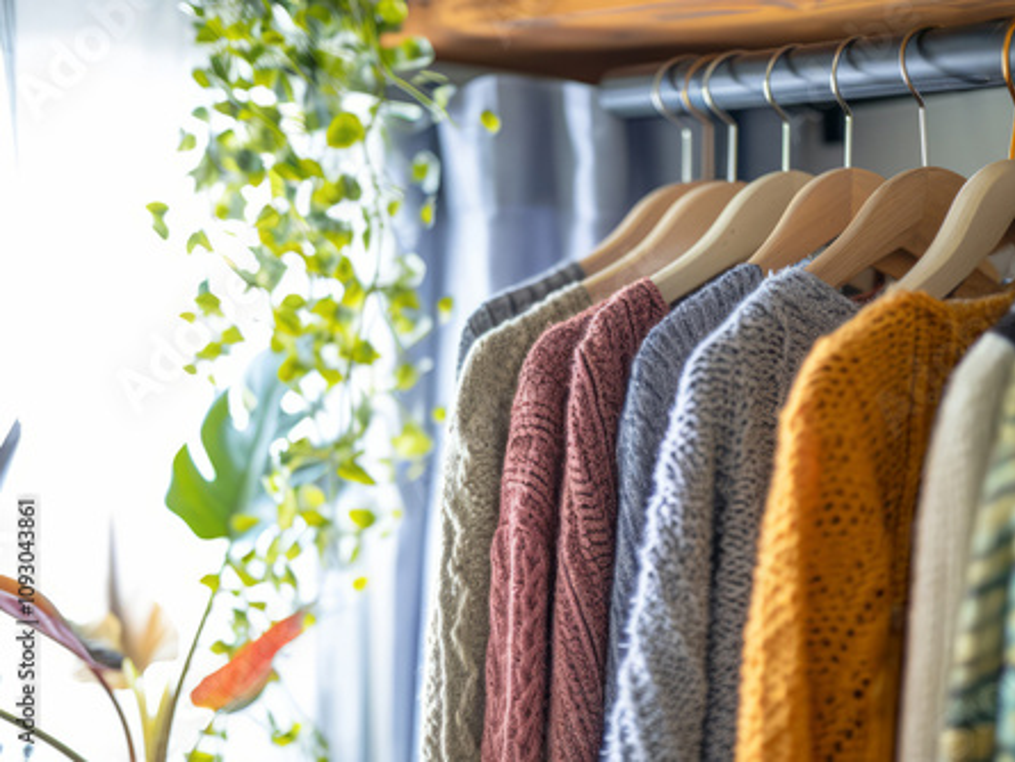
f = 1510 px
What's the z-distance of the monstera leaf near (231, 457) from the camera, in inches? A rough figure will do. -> The depth is 46 inches.
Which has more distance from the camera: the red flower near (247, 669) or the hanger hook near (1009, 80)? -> The red flower, it's more distant.
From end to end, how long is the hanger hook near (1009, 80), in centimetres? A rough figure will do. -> I'd say 8 centimetres.
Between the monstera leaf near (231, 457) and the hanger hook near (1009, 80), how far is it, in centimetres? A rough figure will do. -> 64 centimetres
